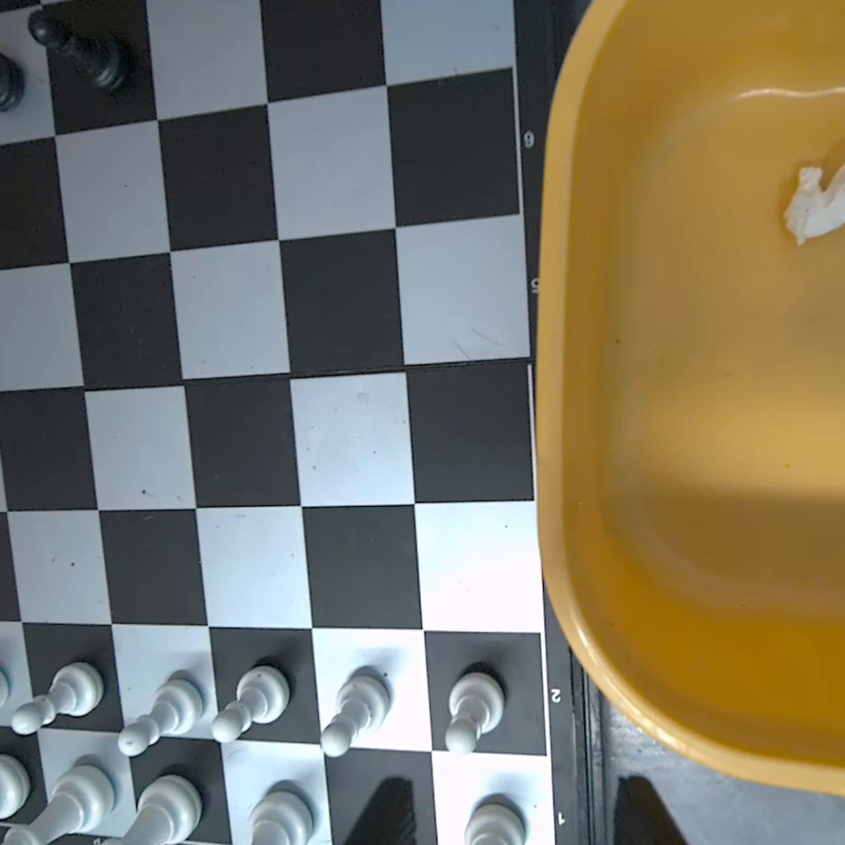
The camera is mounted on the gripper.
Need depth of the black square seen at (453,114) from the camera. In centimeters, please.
17.3 cm, roughly.

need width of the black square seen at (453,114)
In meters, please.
Close to 0.035 m.

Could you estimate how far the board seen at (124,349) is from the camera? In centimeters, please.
I'd estimate 19.9 cm.

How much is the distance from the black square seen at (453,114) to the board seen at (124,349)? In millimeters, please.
I get 121 mm.

